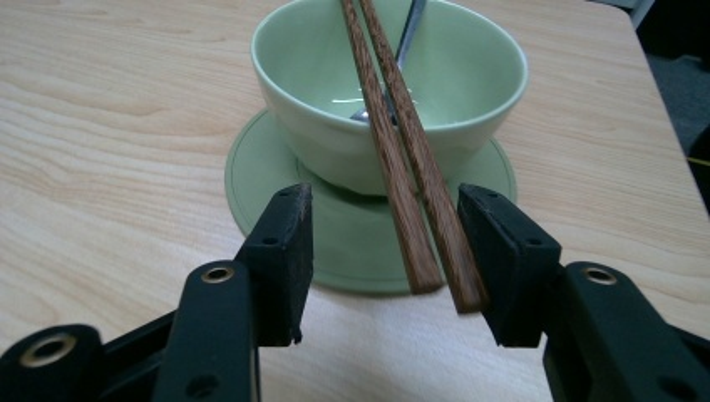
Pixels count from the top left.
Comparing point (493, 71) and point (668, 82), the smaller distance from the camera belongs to point (493, 71).
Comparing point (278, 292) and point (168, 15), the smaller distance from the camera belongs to point (278, 292).
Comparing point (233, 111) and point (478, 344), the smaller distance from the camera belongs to point (478, 344).
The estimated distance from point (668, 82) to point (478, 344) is one hundred ninety-seven centimetres.
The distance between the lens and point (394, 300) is sixteen centimetres.
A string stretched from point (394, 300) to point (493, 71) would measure twelve centimetres.
